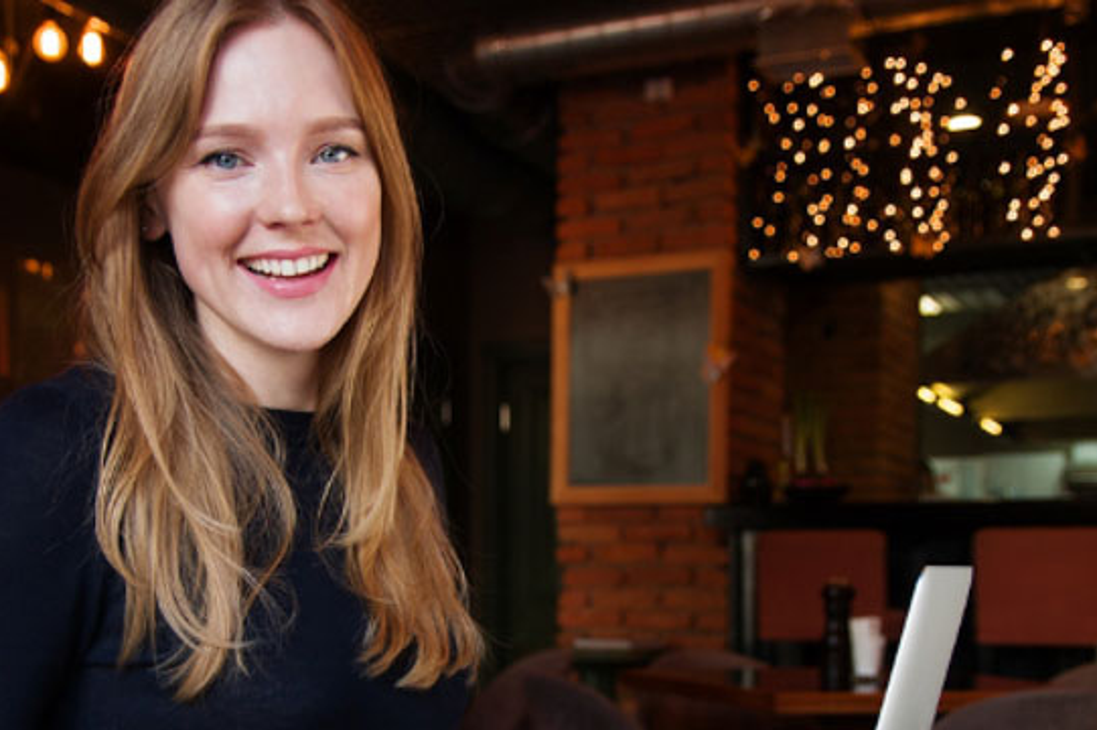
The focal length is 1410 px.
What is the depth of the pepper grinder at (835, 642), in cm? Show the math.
Edge pixels: (838, 579), (837, 692)
Physical size ≈ 26.6 cm
Size in pixels = sqrt((838 - 837)^2 + (692 - 579)^2) = 113 px
Depth = focal length * physical size / size in pixels = 1410 * 26.6 / 113 = 331.9 cm
